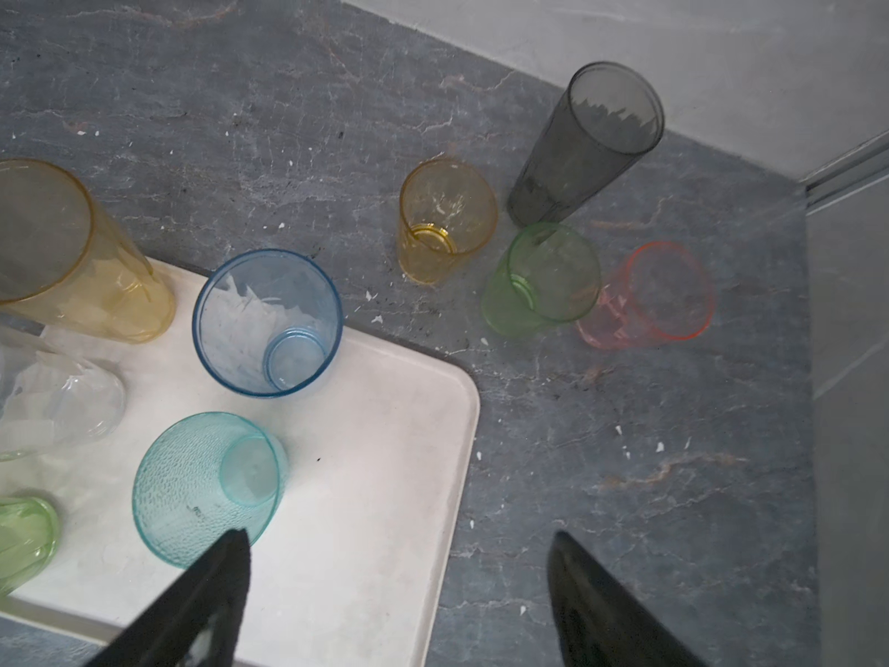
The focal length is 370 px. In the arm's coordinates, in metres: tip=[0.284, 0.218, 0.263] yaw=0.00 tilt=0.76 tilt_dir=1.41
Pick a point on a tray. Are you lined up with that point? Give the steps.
Tray: at (375, 432)
Going straight down, the gripper lands at: (363, 478)
Offset right in the image: about 0.010 m
Offset up in the image: about 0.038 m
Image right, in the arm's axes = (cos(yaw), sin(yaw)) = (cos(0.00), sin(0.00)) = (1.000, 0.000)
Image up, in the arm's axes = (-sin(yaw), cos(yaw)) = (0.000, 1.000)
Move = offset right * image right + offset up * image up = 0.010 * (1.000, 0.000) + 0.038 * (0.000, 1.000) = (0.010, 0.038) m
New position = tip + move = (0.284, 0.218) + (0.010, 0.038) = (0.294, 0.256) m
Length of the move = sqrt(0.010^2 + 0.038^2) = 0.039 m
Lined up (within 0.02 m)? 0.039 >= 0.02, so no
